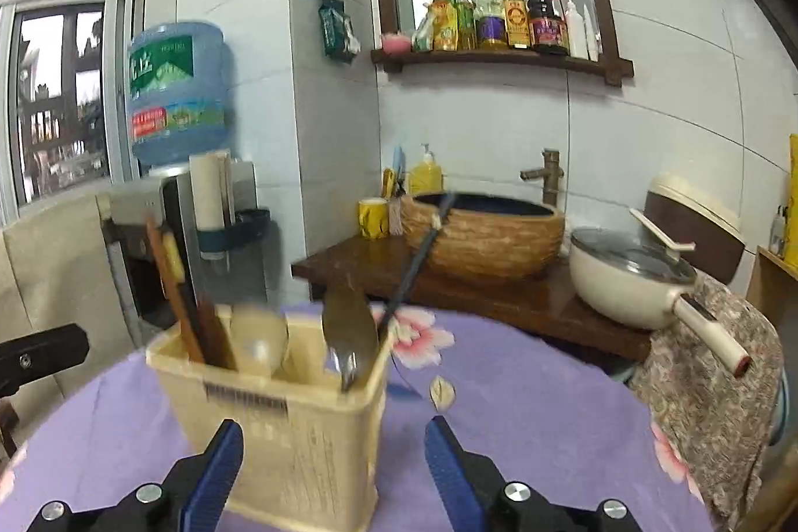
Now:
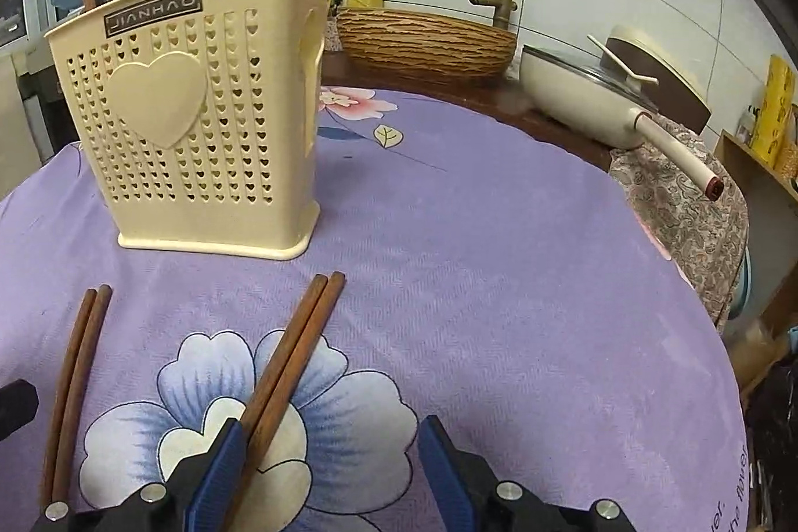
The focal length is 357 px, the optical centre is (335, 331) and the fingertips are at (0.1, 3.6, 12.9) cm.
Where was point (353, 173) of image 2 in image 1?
[408, 452]
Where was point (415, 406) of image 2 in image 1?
out of view
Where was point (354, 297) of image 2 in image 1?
out of view
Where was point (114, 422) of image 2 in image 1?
out of view
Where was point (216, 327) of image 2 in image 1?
out of view
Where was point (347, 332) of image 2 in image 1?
out of view
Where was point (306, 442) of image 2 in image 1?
out of view
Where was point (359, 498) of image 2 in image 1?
out of view
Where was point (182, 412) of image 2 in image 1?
out of view
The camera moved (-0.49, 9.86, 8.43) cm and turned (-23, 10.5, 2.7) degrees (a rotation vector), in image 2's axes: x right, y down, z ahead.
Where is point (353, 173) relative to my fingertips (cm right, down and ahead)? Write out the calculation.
In image 1: (408, 452)
Lens distortion: too large to triangulate
Depth by eye ≈ 25.7 cm
Right of the camera ≈ 1.4 cm
Down from the camera ≈ -12.2 cm
From the fingertips = (right, down, depth) - fingertips = (1.4, -12.2, 25.7) - (0.1, 3.6, 12.9) = (1.3, -15.8, 12.8) cm
Between the fingers? no
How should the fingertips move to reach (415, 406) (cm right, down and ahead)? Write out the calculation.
In image 1: out of view, so can't triangulate
Depth by eye ≈ 13.8 cm
Right of the camera = (x - centre x) × depth / focal length = (415 - 335) × 13.8 / 357 = 3.1 cm
Down from the camera = (y - centre y) × depth / focal length = (406 - 331) × 13.8 / 357 = 2.9 cm
From the fingertips = (right, down, depth) - fingertips = (3.1, 2.9, 13.8) - (0.1, 3.6, 12.9) = (3.0, -0.7, 0.9) cm
Between the fingers? maybe
